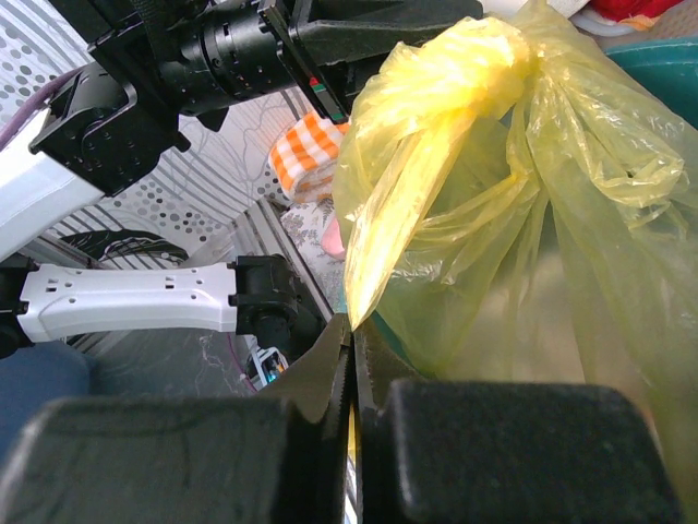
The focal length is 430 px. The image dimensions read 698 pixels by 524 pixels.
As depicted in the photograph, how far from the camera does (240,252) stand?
29.38 inches

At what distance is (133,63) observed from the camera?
8.55 inches

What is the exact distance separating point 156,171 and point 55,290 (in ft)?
1.233

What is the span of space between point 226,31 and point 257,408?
223mm

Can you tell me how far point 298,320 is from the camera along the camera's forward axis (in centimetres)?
49.0

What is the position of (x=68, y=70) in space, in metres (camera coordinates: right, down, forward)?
(-0.370, -0.259, 0.547)

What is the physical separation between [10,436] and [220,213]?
0.462 metres

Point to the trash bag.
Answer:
(491, 164)

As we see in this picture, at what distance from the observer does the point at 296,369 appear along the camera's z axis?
9.4 centimetres

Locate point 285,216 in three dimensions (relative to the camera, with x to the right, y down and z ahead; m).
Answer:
(-0.114, -0.089, 0.739)

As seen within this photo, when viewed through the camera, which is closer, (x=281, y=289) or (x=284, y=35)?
(x=284, y=35)

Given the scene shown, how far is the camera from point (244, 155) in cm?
73.5

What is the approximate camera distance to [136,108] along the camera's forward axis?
0.729 ft

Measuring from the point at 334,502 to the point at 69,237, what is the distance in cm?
77.5

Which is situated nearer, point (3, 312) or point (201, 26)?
point (201, 26)

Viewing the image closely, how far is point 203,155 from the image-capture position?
702mm

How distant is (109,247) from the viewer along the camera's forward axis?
28.76 inches

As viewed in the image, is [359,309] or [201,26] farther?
[201,26]
